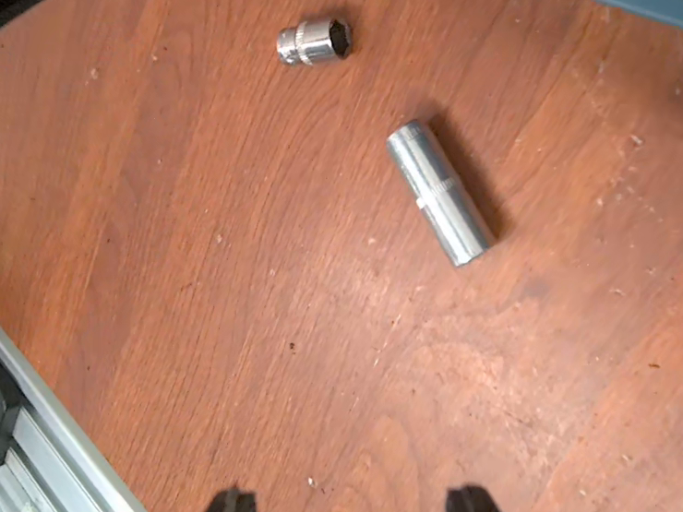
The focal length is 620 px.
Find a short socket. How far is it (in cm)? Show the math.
Location: (313, 43)
Edges: (277, 47), (350, 36)
Size in the image = sqrt((350 - 277)**2 + (47 - 36)**2) = 74 px
Physical size ~ 2.8 cm
Distance from the camera = focal length * physical size / size in the image = 620 * 2.8 / 74 = 23.5 cm
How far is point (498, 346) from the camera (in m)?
0.210
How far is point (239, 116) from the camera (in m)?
0.265
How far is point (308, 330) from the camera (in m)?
0.252
